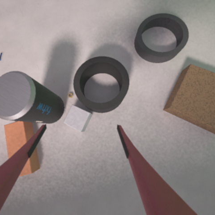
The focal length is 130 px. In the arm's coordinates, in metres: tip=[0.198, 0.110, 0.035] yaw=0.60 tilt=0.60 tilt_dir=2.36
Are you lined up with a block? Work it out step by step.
Block: pixel (17, 139)
Where the gripper would land, going straight down: (93, 127)
Gap right in the picture ≈ -0.145 m
Gap up in the picture ≈ -0.024 m
Picture right, in the arm's axes = (cos(yaw), sin(yaw)) = (cos(0.60), sin(0.60)) = (0.825, 0.565)
Picture up, in the arm's axes = (-sin(yaw), cos(yaw)) = (-0.565, 0.825)
Move = gap right * picture right + gap up * picture up = -0.145 * (0.825, 0.565) + (-0.024) * (-0.565, 0.825) = (-0.106, -0.102) m
Goal = tip + move = (0.198, 0.110) + (-0.106, -0.102) = (0.092, 0.008) m
Distance to move = sqrt((-0.106)^2 + (-0.102)^2) = 0.147 m
Lined up (within 0.02 m)? 0.147 >= 0.02, so no
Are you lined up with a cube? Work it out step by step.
Cube: pixel (77, 118)
Where the gripper would land, going straight down: (93, 127)
Gap right in the picture ≈ -0.025 m
Gap up in the picture ≈ 0.016 m
Picture right, in the arm's axes = (cos(yaw), sin(yaw)) = (cos(0.60), sin(0.60)) = (0.825, 0.565)
Picture up, in the arm's axes = (-sin(yaw), cos(yaw)) = (-0.565, 0.825)
Move = gap right * picture right + gap up * picture up = -0.025 * (0.825, 0.565) + 0.016 * (-0.565, 0.825) = (-0.030, -0.001) m
Goal = tip + move = (0.198, 0.110) + (-0.030, -0.001) = (0.168, 0.109) m
Distance to move = sqrt((-0.030)^2 + (-0.001)^2) = 0.030 m
Lined up (within 0.02 m)? 0.030 >= 0.02, so no
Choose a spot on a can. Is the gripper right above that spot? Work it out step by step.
Can: pixel (24, 100)
Where the gripper would land, going straight down: (93, 127)
Gap right in the picture ≈ -0.074 m
Gap up in the picture ≈ 0.032 m
Picture right, in the arm's axes = (cos(yaw), sin(yaw)) = (cos(0.60), sin(0.60)) = (0.825, 0.565)
Picture up, in the arm's axes = (-sin(yaw), cos(yaw)) = (-0.565, 0.825)
Move = gap right * picture right + gap up * picture up = -0.074 * (0.825, 0.565) + 0.032 * (-0.565, 0.825) = (-0.079, -0.015) m
Goal = tip + move = (0.198, 0.110) + (-0.079, -0.015) = (0.119, 0.095) m
Distance to move = sqrt((-0.079)^2 + (-0.015)^2) = 0.080 m
Lined up (within 0.02 m)? 0.080 >= 0.02, so no
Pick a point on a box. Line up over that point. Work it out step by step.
Box: pixel (203, 100)
Where the gripper would land, going straight down: (93, 127)
Gap right in the picture ≈ 0.190 m
Gap up in the picture ≈ 0.047 m
Picture right, in the arm's axes = (cos(yaw), sin(yaw)) = (cos(0.60), sin(0.60)) = (0.825, 0.565)
Picture up, in the arm's axes = (-sin(yaw), cos(yaw)) = (-0.565, 0.825)
Move = gap right * picture right + gap up * picture up = 0.190 * (0.825, 0.565) + 0.047 * (-0.565, 0.825) = (0.130, 0.146) m
Goal = tip + move = (0.198, 0.110) + (0.130, 0.146) = (0.328, 0.256) m
Distance to move = sqrt(0.130^2 + 0.146^2) = 0.195 m
Lined up to begin with (within 0.02 m)? 0.195 >= 0.02, so no
